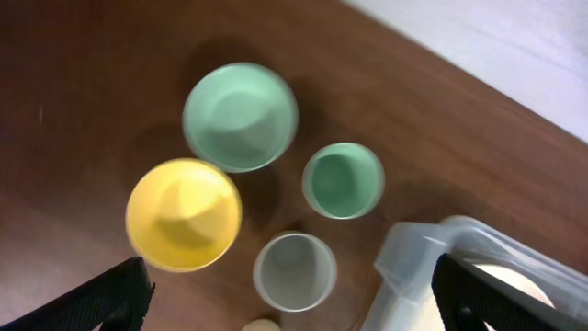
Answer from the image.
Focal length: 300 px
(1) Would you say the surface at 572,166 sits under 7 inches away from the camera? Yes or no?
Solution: No.
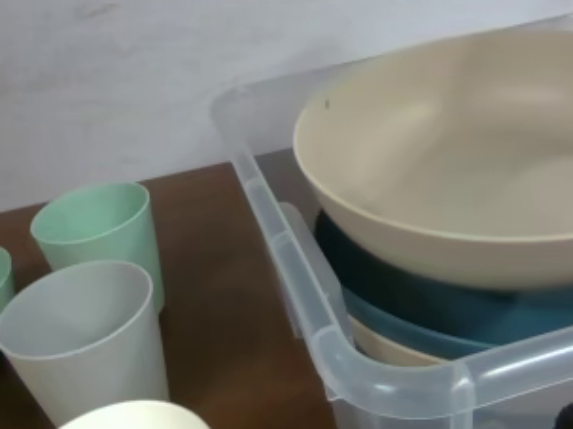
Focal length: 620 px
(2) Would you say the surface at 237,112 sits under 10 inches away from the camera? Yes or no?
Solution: No.
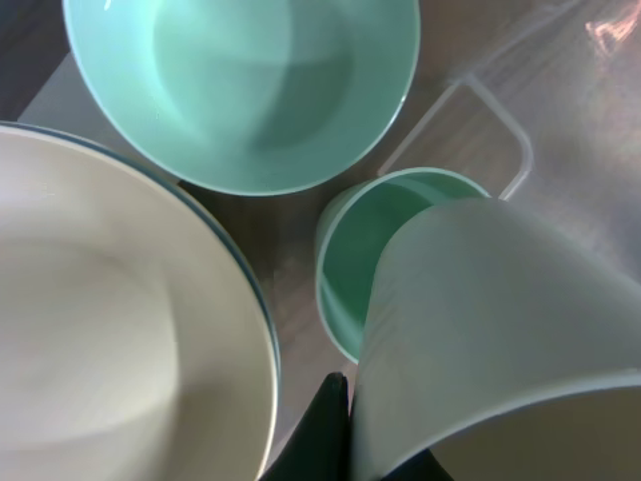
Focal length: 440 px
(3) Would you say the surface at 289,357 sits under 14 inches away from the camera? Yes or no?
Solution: Yes.
